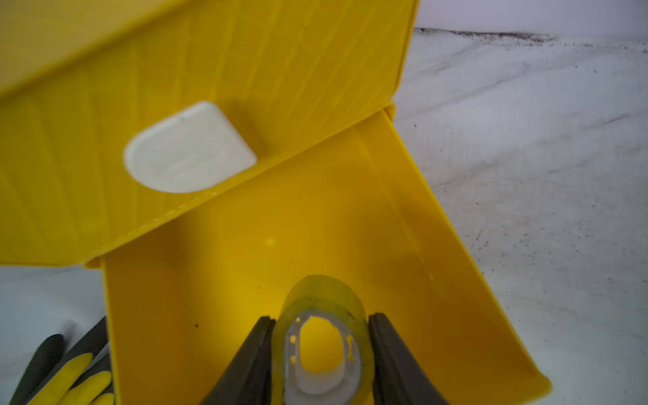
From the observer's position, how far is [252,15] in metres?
0.060

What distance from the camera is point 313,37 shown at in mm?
73

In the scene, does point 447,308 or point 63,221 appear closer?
point 63,221

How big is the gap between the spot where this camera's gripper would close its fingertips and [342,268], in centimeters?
7.3

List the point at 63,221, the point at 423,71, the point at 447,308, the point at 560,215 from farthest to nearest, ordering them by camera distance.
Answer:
the point at 423,71, the point at 560,215, the point at 447,308, the point at 63,221

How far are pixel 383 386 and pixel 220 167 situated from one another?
3.45 inches

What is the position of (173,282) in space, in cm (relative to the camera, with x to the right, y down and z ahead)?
(-10.7, 5.7, 16.5)

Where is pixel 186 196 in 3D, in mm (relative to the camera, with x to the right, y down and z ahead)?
(-63, -1, 108)

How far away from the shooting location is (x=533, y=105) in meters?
0.269

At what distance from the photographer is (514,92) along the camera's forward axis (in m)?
0.278

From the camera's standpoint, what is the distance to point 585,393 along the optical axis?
0.187m

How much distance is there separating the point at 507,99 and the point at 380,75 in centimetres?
27.5

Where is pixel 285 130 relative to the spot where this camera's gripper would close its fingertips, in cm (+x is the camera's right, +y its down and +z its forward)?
(-1.6, -7.9, 0.7)

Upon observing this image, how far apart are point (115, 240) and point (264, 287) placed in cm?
9.4

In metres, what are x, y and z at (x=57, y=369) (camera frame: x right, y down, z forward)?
(-0.257, 0.156, 0.222)

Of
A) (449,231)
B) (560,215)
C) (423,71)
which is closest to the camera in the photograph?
(449,231)

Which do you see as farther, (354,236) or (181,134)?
(354,236)

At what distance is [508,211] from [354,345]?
249mm

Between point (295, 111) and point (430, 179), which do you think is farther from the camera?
point (430, 179)

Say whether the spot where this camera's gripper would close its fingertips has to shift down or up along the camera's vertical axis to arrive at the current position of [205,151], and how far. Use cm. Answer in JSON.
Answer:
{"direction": "up", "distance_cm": 6.5}

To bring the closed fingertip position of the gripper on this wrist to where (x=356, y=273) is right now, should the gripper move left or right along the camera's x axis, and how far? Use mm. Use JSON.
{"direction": "right", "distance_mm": 25}

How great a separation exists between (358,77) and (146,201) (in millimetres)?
104

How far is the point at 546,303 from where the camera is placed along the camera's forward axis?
209 millimetres

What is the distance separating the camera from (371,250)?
0.167 metres

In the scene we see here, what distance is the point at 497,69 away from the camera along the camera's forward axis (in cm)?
29.0

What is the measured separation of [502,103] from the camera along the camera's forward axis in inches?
10.84

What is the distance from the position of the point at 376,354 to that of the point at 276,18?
100mm
